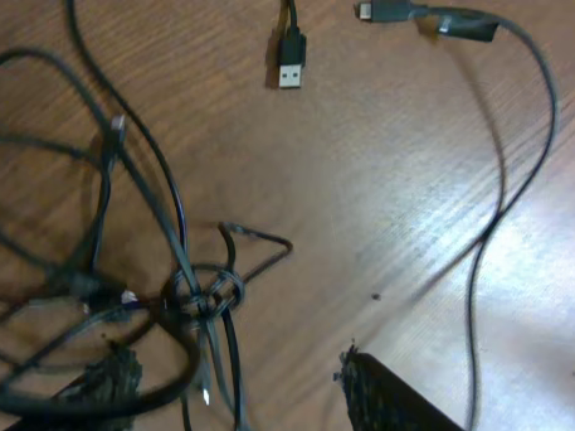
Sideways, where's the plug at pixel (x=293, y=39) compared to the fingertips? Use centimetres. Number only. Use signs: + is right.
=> 2.4
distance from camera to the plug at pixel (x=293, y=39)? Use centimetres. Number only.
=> 22.6
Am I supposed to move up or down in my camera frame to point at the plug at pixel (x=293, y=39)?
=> up
